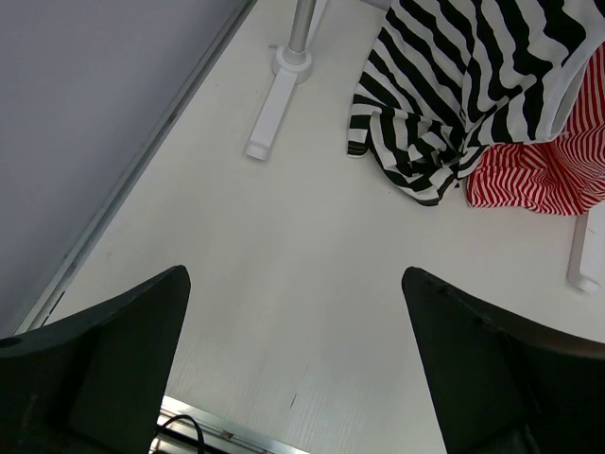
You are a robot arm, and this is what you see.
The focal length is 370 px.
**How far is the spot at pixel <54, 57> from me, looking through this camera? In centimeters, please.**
32.7

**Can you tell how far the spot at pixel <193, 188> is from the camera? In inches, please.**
18.7

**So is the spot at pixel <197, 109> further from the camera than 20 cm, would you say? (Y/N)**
Y

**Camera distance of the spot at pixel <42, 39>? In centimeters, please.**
30.8

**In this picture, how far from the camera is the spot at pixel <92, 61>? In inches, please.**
14.6

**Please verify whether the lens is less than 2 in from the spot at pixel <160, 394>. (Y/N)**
N

